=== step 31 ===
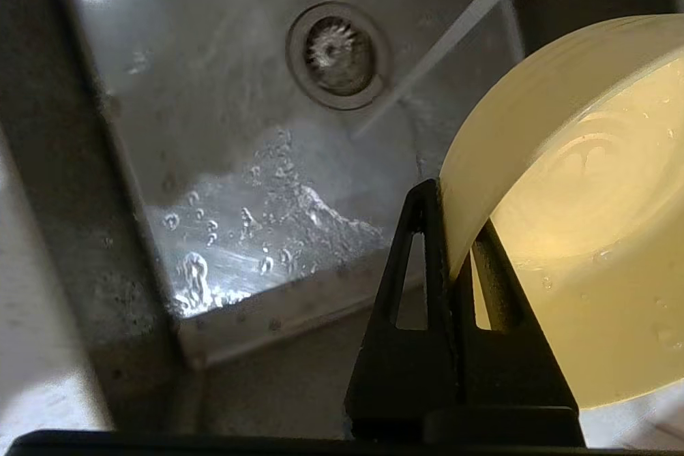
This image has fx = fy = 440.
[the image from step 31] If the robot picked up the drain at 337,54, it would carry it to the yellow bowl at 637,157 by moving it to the right in the frame.
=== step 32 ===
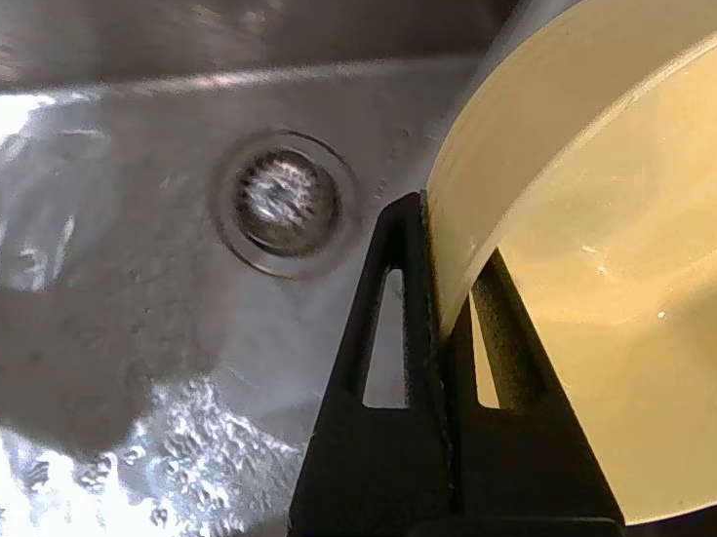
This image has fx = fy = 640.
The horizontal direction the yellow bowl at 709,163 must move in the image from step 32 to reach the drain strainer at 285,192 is left.
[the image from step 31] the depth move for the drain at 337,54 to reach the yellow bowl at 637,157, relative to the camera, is closer
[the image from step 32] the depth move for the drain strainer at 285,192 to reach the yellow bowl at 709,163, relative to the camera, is closer
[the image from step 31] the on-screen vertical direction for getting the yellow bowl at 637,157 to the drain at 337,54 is up
